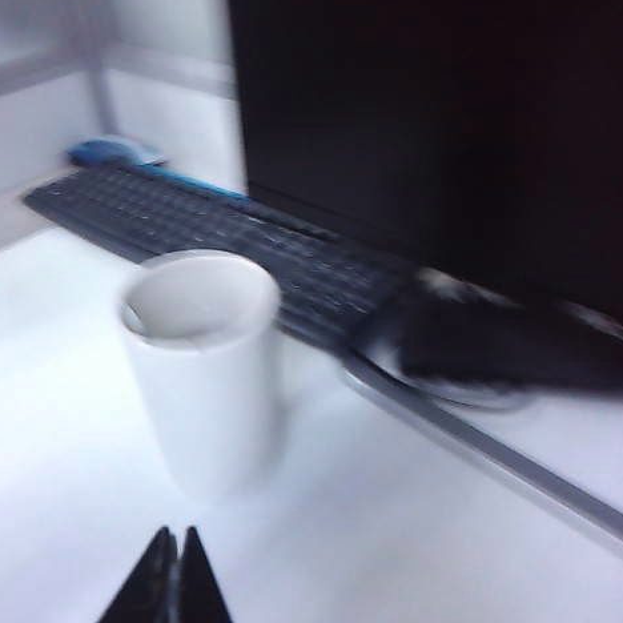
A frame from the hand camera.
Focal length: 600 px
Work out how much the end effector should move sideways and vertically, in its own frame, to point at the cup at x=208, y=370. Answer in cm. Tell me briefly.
It's 0.7cm left and 9.3cm down in the gripper's frame.

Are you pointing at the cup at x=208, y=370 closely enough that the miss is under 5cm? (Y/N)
N

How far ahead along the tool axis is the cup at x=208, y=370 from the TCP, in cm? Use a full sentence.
The fingertips would draw even with the cup at x=208, y=370 after a forward move of 16.1cm.

